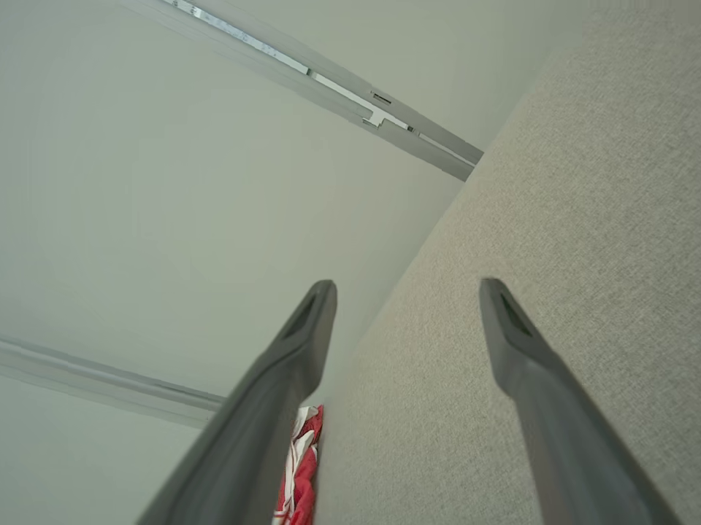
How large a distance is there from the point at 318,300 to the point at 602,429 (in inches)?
2.78

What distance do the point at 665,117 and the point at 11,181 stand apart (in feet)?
3.699

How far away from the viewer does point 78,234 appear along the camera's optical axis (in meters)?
0.900

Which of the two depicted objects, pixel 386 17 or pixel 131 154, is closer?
pixel 386 17

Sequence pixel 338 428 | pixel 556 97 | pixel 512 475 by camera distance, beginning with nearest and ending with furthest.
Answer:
pixel 512 475 < pixel 556 97 < pixel 338 428

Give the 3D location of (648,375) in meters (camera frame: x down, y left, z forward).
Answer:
(0.054, -0.142, 0.154)

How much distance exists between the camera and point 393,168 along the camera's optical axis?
75.7cm

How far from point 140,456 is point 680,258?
123.9 cm

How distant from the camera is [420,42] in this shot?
2.045ft

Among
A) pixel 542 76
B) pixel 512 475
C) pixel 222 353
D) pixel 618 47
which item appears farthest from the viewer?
pixel 222 353

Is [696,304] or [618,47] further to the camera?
[618,47]

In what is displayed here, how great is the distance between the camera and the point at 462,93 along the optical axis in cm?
66.3

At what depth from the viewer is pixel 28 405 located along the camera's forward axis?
1011mm

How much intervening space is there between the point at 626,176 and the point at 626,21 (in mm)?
160

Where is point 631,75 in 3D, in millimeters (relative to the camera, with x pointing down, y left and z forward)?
(-134, -199, 228)

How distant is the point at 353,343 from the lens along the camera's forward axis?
3.410ft

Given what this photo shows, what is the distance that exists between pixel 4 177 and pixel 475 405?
105.4cm

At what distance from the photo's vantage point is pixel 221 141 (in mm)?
755

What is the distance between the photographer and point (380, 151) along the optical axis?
73.9cm

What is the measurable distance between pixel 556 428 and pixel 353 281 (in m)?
0.863

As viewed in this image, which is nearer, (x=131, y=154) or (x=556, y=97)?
(x=556, y=97)

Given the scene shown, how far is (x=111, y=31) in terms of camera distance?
65.7 cm

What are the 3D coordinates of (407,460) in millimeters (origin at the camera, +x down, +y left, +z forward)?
(178, -52, 318)
